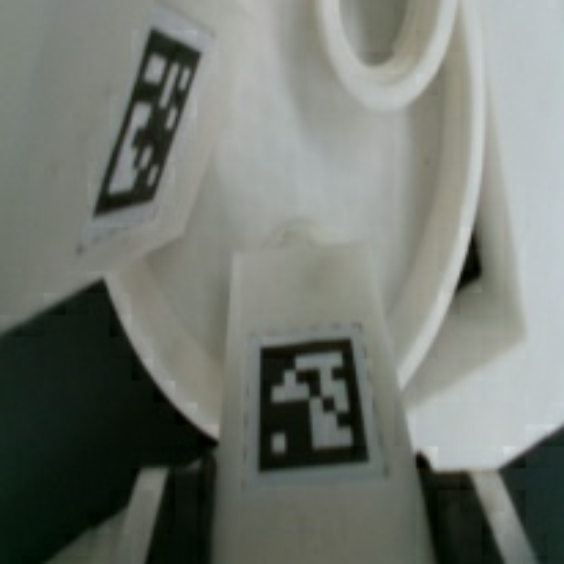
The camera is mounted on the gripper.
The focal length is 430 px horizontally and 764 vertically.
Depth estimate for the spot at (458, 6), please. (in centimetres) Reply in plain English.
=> Relative to the camera, the spot at (458, 6) sits at a depth of 10.3 cm.
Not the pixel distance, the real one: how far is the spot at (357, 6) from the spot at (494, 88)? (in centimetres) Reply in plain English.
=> A string stretched from the spot at (357, 6) to the spot at (494, 88) would measure 3.9 cm.
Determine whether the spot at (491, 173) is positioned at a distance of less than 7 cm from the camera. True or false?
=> false
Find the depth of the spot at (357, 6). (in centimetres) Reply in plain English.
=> The spot at (357, 6) appears at a camera distance of 12.1 cm.
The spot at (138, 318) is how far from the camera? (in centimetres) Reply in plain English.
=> The distance from the camera to the spot at (138, 318) comes out to 12.2 cm.
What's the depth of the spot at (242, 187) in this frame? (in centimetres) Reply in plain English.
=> The camera depth at the spot at (242, 187) is 13.3 cm.
